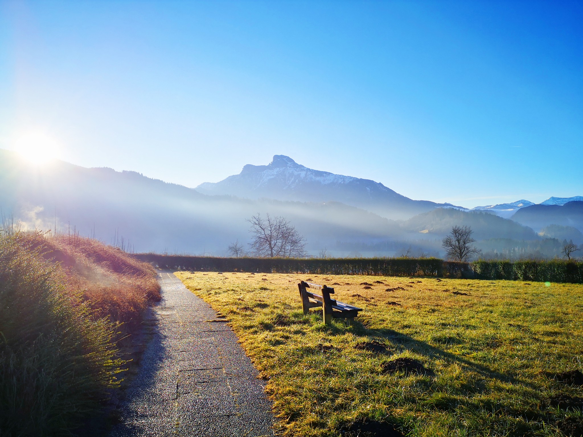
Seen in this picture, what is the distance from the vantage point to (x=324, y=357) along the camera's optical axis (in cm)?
520

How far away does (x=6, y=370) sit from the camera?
9.31ft

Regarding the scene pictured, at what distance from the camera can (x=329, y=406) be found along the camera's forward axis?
362 centimetres

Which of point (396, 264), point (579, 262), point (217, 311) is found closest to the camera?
point (217, 311)

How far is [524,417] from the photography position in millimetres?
3391

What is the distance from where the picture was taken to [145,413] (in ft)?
11.8

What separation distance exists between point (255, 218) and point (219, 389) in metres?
47.0

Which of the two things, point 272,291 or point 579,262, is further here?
point 579,262

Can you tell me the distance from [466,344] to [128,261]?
59.0ft

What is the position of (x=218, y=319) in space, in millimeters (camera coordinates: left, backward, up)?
(2075, -8383, -2871)

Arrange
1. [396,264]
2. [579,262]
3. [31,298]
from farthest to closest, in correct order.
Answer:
[396,264] > [579,262] > [31,298]

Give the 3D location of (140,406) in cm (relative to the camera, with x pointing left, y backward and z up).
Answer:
(193, -376, -241)

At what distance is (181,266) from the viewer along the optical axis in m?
35.6

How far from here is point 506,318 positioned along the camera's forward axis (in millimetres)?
8484

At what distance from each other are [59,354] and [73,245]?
1339 cm

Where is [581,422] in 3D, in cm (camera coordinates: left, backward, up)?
(-315, -319, -222)

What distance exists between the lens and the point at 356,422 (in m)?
3.27

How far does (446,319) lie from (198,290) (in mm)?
10579

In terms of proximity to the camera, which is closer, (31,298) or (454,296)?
(31,298)

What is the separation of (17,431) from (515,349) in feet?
24.6

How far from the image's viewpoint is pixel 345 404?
12.0 ft

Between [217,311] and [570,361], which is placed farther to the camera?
[217,311]

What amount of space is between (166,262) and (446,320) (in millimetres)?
34073
